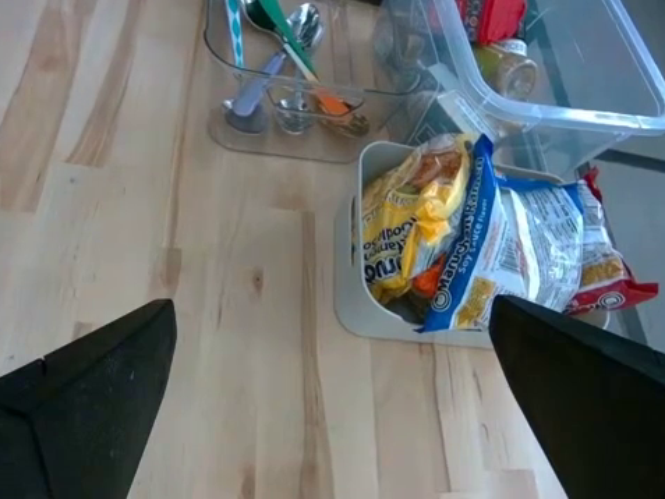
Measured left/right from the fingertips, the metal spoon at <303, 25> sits 0.9 cm left.
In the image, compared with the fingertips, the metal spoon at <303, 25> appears higher.
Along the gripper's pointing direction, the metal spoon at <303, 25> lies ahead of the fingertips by 42.9 cm.
